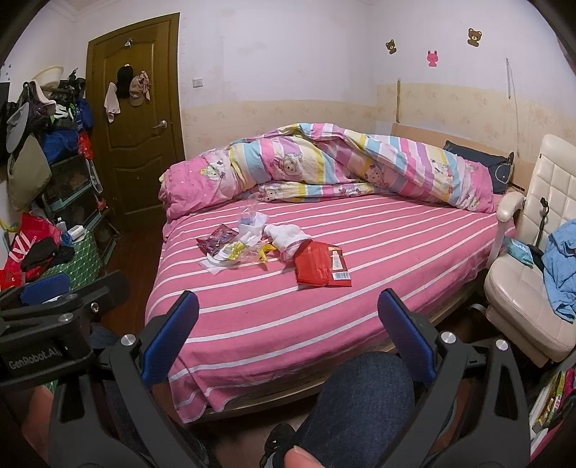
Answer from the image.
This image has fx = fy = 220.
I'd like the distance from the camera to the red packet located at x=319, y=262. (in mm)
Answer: About 551 mm.
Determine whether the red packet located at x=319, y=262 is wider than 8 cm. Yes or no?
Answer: yes
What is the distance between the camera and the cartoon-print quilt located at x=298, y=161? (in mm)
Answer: Estimated at 912 mm.
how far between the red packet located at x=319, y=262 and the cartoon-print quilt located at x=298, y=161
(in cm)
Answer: The distance is about 52 cm.
